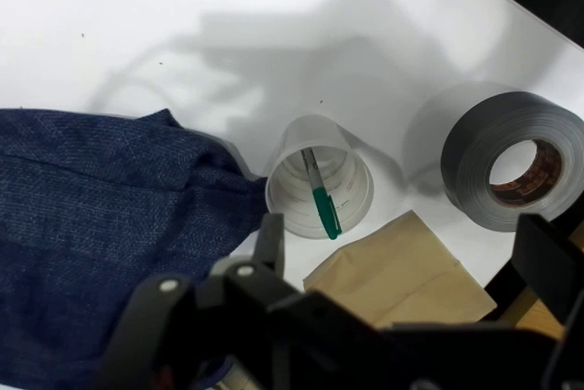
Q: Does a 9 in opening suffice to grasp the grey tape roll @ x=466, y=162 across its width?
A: Yes.
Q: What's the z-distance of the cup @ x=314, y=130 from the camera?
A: 38.0 cm.
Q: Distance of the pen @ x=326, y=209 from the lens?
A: 38.8 cm.
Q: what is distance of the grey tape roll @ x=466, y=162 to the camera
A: 43.1 cm.
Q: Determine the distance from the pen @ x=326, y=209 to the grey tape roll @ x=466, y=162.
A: 15.4 cm.
